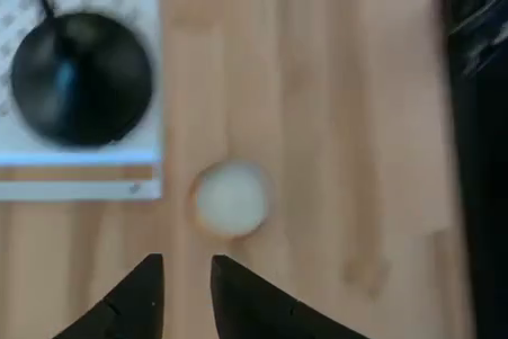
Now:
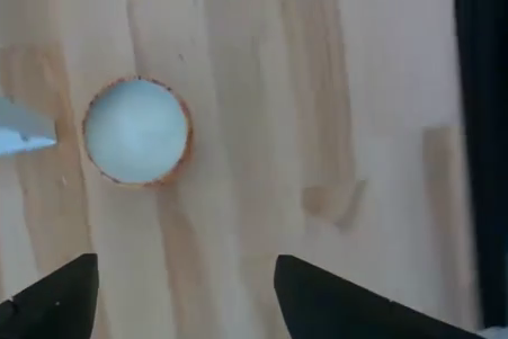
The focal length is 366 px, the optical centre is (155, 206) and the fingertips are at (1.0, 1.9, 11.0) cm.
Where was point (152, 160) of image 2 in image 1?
[239, 221]
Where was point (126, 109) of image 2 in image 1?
[225, 184]
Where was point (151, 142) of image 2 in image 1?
[239, 208]
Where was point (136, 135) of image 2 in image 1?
[230, 202]
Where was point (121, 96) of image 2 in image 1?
[222, 173]
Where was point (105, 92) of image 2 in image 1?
[212, 170]
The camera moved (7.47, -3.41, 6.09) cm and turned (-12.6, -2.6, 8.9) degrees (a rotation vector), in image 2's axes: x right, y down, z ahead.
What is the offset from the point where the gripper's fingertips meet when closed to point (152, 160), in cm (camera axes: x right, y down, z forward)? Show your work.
In image 1: (239, 221)
Lens distortion: small
Without the rotation = (239, 221) rotated by (12.6, 2.6, -8.9) degrees = (253, 125)
Shift in x = 253 - 152 = 101 px
Pixels from centre = 253 - 155 = 98 px
Depth = (focal length * move right - pixels from centre * move ahead) / shift = (366 * 7.47 - 98 * 6.09) / 101 = (2734.02 - 596.82) / 101 = 2137.2 / 101 = 21.2 cm
Right of the camera = (x - centre x) * depth / focal length = (152 - 155) * 21.2 / 366 = -0.2 cm
Down from the camera = (y - centre y) * depth / focal length = (160 - 206) * 21.2 / 366 = -2.7 cm
From the fingertips = (right, down, depth) - fingertips = (-0.2, -2.7, 21.2) - (1.0, 1.9, 11.0) = (-1.2, -4.6, 10.2) cm
Would the fingertips close on that exact spot? no
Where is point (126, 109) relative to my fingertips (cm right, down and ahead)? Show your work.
In image 1: (225, 184)
Lens distortion: small
Without the rotation = (225, 184) rotated by (12.6, 2.6, -8.9) degrees = (235, 88)
Shift in x = 235 - 126 = 109 px
Pixels from centre = 235 - 155 = 80 px
Depth = (focal length * move right - pixels from centre * move ahead) / shift = (366 * 7.47 - 80 * 6.09) / 109 = (2734.02 - 487.2) / 109 = 2246.82 / 109 = 20.6 cm
Right of the camera = (x - centre x) * depth / focal length = (126 - 155) * 20.6 / 366 = -1.6 cm
Down from the camera = (y - centre y) * depth / focal length = (109 - 206) * 20.6 / 366 = -5.5 cm
From the fingertips = (right, down, depth) - fingertips = (-1.6, -5.5, 20.6) - (1.0, 1.9, 11.0) = (-2.6, -7.4, 9.6) cm
Would the fingertips close on that exact spot? no
